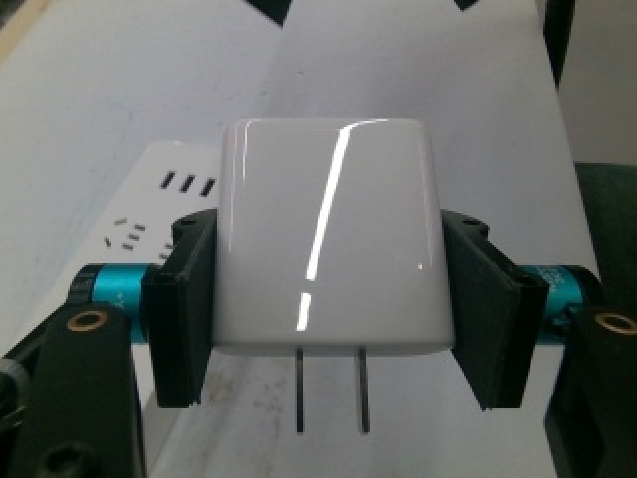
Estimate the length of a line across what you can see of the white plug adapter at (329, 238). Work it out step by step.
Actual size ~ 4.9 cm
Edges: (217, 238), (440, 238)
Size in pixels = 440 - 217 = 223 px
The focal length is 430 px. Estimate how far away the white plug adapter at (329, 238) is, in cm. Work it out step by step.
Distance from the camera = focal length * actual size / size in pixels = 430 * 4.9 / 223 = 9.4 cm
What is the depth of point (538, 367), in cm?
18.4
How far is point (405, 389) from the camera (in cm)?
19.1
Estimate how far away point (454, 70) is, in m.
0.294
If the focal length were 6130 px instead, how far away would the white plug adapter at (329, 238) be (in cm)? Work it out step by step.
Distance from the camera = focal length * actual size / size in pixels = 6130 * 4.9 / 223 = 134.7 cm
